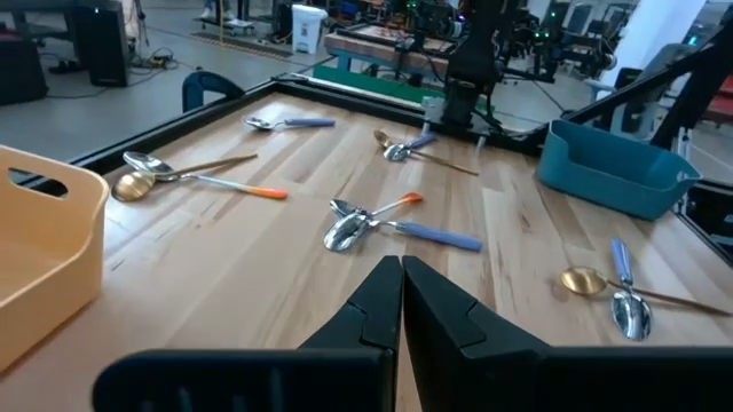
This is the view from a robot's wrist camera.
Prompt: Without touching the camera, which way should the yellow bin at (52, 227) be moved sideways so that it's centred horizontally in the frame?
Response: right

Prompt: in this photo, which way does the gold spoon at (581, 278) have to slide to end up at the yellow bin at (52, 227): right or left?
Response: left

Prompt: Avoiding the gold spoon at (581, 278): gripper up or down in frame?
Response: up

